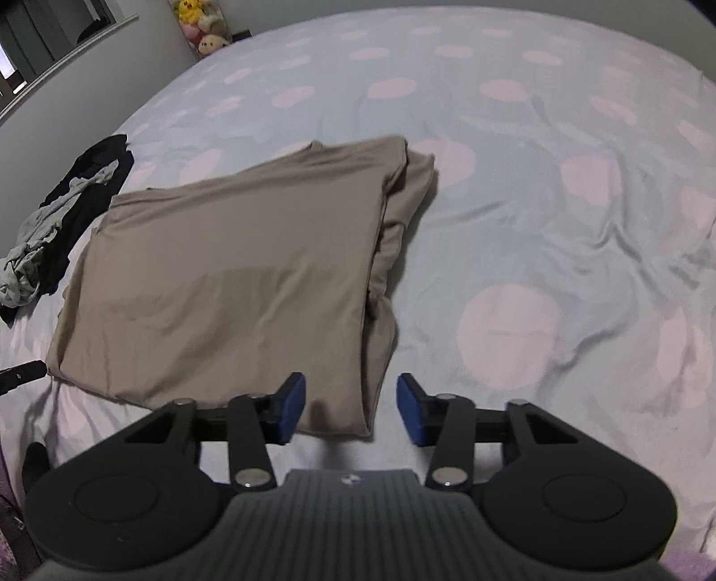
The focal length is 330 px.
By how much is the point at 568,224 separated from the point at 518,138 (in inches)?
4.61

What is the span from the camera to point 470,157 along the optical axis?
0.266 metres

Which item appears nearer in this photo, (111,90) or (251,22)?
(111,90)

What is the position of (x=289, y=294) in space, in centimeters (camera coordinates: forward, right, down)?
(21.4, -4.0, -0.1)

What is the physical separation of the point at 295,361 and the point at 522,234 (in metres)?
0.178

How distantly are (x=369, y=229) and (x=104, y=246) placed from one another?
0.324 metres

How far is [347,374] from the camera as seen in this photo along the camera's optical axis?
0.173 m

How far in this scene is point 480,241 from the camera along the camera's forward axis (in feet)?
0.718

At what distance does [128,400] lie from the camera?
21.0cm

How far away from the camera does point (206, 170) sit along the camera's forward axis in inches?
14.35

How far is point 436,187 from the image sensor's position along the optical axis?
0.837 feet

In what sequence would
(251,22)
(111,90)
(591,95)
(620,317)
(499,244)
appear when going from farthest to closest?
(251,22), (111,90), (591,95), (499,244), (620,317)

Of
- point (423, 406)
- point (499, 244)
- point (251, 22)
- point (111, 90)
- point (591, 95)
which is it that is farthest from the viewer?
point (251, 22)

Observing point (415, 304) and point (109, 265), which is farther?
point (109, 265)

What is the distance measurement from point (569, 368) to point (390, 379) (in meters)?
0.107

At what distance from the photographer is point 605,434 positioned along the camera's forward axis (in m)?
0.132

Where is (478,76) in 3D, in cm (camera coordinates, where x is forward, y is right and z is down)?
(35.3, 17.4, -29.9)

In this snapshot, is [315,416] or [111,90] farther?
[111,90]

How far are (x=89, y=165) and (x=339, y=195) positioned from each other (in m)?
0.652

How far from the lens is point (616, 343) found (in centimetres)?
15.5

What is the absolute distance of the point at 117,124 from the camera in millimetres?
1208

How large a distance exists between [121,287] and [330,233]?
0.699 feet

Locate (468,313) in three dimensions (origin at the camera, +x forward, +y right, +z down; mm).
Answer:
(194, 72, 11)
